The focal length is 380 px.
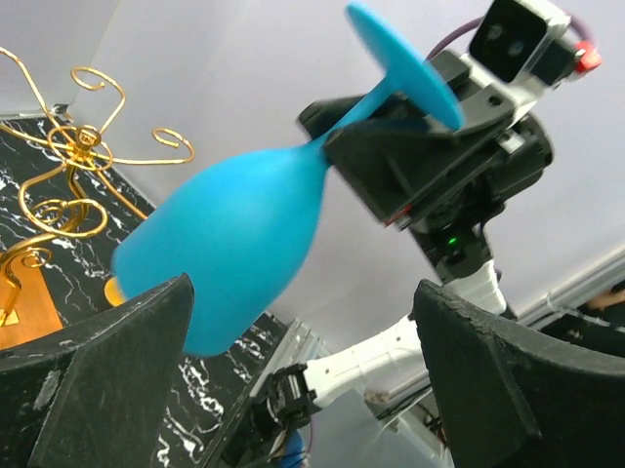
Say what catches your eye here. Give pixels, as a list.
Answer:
- gold wire wine glass rack (83, 161)
- blue wine glass (235, 245)

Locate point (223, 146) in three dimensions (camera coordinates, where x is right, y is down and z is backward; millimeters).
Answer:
(-174, -191, -811)

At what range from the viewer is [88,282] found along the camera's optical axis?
630 millimetres

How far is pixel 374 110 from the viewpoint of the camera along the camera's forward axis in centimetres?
17.9

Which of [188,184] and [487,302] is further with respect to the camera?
[487,302]

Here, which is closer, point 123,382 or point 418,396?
point 123,382

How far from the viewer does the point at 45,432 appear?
6.6 cm

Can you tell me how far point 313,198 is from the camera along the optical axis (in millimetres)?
181

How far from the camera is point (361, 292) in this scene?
83.5 centimetres

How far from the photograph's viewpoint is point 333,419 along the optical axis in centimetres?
78.2

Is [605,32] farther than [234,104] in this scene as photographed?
No

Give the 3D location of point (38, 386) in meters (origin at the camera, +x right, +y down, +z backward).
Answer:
(-0.045, 0.025, -0.064)

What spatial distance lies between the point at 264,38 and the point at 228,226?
2.139 ft

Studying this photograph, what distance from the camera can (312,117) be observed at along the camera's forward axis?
174 mm

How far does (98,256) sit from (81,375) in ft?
2.237

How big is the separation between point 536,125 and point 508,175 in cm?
4.1

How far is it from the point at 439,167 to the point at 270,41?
59.9cm

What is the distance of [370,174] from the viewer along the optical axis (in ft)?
0.652
